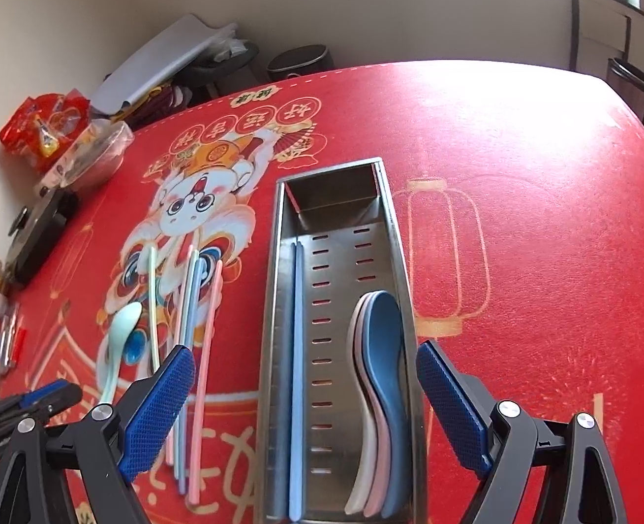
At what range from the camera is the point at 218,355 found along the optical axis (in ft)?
0.771

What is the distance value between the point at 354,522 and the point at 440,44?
52.81 inches

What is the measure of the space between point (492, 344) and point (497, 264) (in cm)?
6.6

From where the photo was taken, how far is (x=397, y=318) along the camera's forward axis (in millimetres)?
190

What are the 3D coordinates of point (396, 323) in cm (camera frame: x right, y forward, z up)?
(4.8, 18.8, -3.9)

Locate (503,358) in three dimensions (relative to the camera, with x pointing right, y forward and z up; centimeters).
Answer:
(12.7, 17.6, -6.5)

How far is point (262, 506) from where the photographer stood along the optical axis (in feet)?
0.423

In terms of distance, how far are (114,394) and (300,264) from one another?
9.26 inches

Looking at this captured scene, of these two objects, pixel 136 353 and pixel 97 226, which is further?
pixel 97 226

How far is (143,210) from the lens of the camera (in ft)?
1.291

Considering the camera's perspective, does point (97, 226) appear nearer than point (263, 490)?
No

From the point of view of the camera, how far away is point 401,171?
293mm

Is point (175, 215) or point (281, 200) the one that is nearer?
point (281, 200)

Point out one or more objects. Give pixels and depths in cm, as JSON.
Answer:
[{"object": "tablecloth", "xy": [528, 237], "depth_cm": 21.7}, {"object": "steel utensil tray", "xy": [270, 336], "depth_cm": 18.9}]

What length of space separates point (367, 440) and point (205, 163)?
0.404 metres

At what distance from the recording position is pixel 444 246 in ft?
0.774

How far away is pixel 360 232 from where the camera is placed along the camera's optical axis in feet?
0.872

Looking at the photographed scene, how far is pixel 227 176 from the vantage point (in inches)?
14.52
